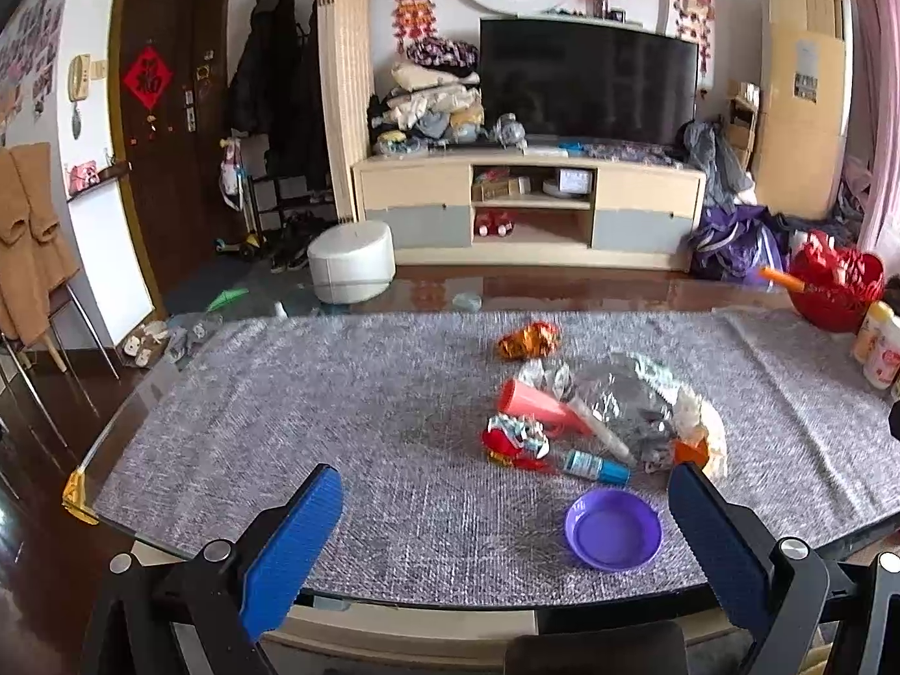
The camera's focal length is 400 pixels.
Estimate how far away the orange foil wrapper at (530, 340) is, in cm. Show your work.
Real size: about 7.5 cm
Opposite edges: (495, 347), (559, 336)
Size in the image = sqrt((559 - 495)^2 + (347 - 336)^2) = 65 px
Distance = focal length * real size / size in the image = 400 * 7.5 / 65 = 46.2 cm
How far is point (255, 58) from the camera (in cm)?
126.2
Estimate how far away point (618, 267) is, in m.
1.685
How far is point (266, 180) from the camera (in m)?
1.716
